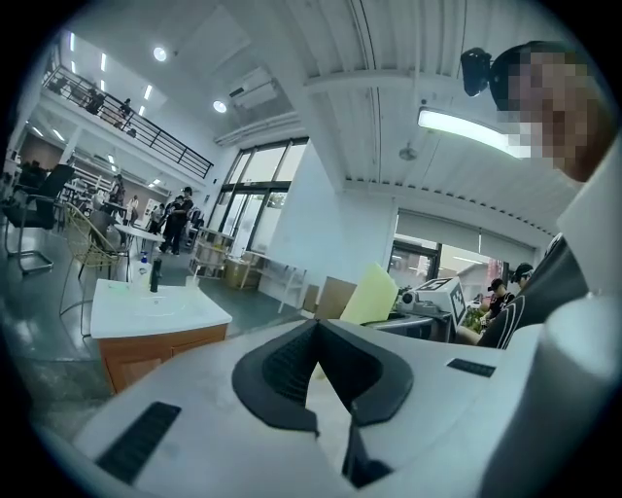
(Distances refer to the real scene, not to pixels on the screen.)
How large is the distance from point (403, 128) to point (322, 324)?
6.845ft

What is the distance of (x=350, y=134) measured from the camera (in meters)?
1.646

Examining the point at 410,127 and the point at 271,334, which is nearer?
the point at 271,334

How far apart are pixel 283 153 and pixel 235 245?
325.8 centimetres

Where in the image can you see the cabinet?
(147,342)

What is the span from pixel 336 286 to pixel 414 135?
2442mm

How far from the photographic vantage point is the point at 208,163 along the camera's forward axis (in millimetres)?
4822

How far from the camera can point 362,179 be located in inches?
102.69

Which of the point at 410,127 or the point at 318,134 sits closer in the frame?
the point at 410,127

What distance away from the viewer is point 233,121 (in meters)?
4.340

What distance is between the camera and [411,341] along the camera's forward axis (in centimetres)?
6.4

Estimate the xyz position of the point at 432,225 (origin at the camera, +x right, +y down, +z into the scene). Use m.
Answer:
(2.259, -0.446, 2.325)

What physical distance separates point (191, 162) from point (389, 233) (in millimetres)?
7089

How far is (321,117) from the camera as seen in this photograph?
1409mm

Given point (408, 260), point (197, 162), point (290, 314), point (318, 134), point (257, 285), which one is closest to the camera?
point (318, 134)

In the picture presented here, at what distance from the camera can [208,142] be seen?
449.8cm

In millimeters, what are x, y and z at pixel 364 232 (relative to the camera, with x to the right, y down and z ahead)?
(913, -281, 2543)

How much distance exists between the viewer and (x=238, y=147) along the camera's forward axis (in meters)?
5.169
